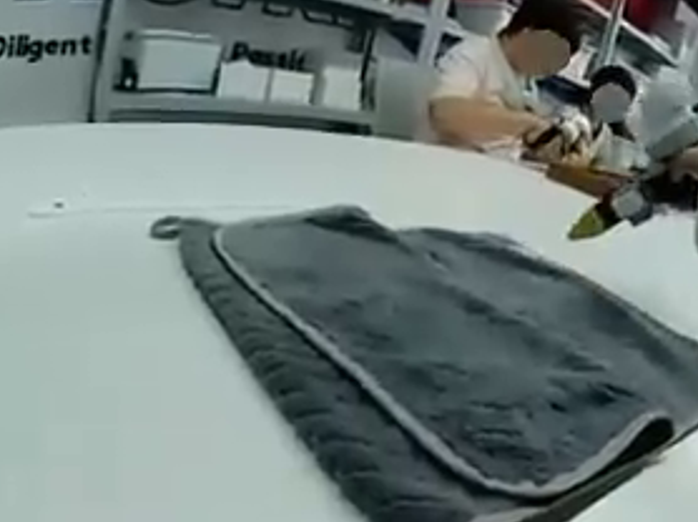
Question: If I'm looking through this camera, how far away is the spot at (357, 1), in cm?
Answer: 229.2 cm

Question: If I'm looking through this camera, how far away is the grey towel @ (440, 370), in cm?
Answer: 26.7 cm

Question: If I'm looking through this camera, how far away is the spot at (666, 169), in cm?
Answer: 44.3 cm

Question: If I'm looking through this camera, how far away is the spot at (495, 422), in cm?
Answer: 23.0 cm

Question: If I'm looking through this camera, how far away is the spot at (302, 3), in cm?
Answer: 271.7 cm

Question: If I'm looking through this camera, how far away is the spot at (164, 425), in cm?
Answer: 22.3 cm

